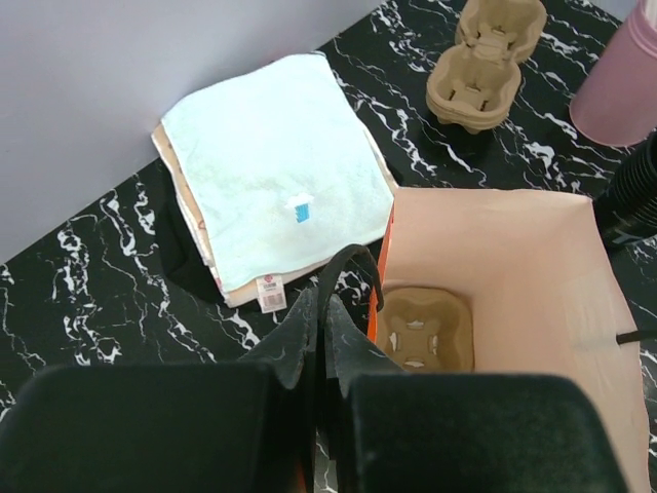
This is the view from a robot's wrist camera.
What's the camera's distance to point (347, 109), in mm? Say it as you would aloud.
Five hundred nineteen millimetres
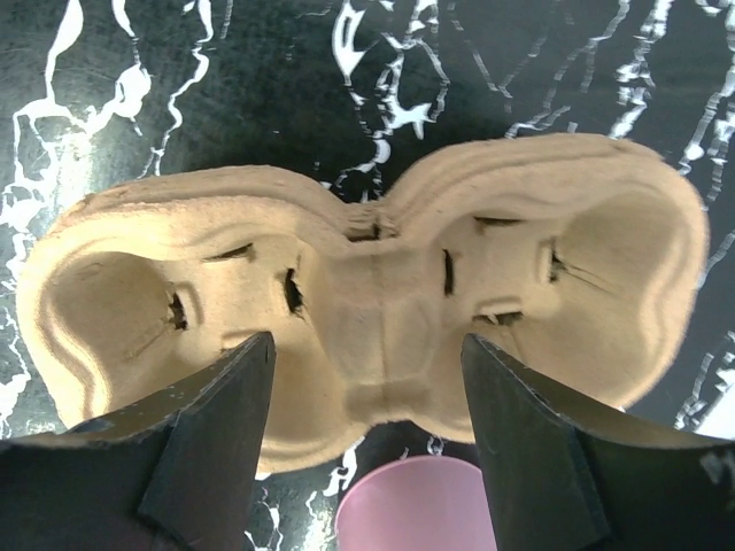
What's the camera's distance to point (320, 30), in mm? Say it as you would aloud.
One hundred seventy-six millimetres
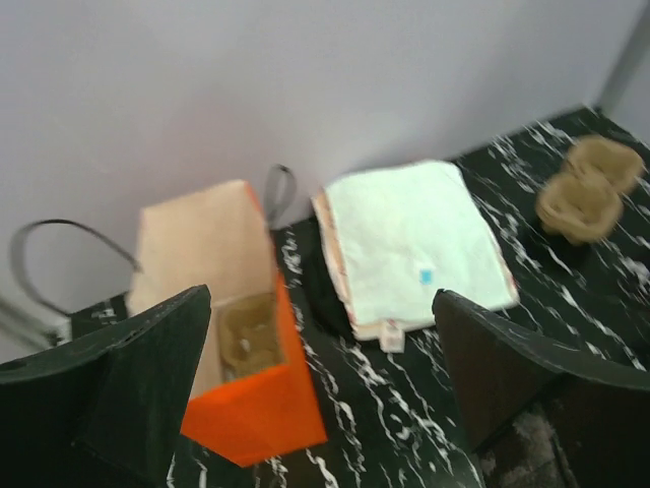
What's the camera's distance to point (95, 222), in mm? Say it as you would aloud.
Five hundred forty-seven millimetres
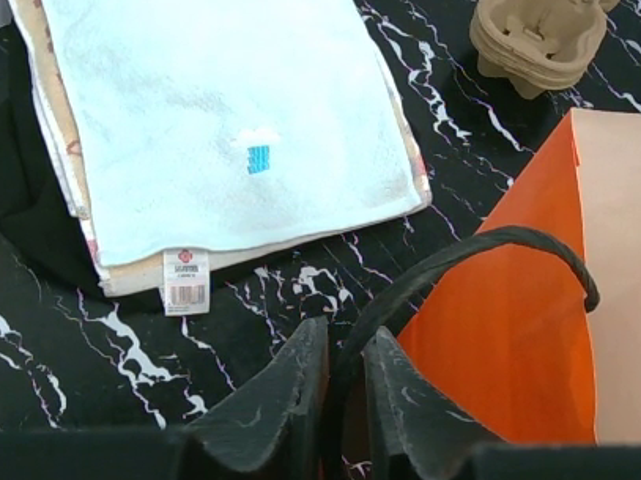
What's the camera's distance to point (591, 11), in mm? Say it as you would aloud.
Five hundred twenty-seven millimetres
